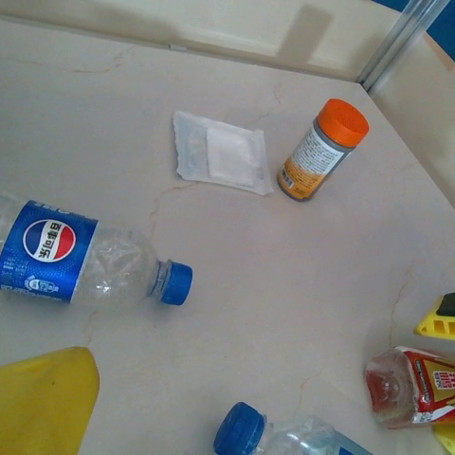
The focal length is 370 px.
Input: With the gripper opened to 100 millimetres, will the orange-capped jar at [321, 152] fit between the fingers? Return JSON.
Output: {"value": true}
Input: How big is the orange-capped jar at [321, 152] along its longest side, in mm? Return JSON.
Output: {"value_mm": 116}
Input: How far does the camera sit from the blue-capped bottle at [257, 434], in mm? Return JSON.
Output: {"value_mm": 220}
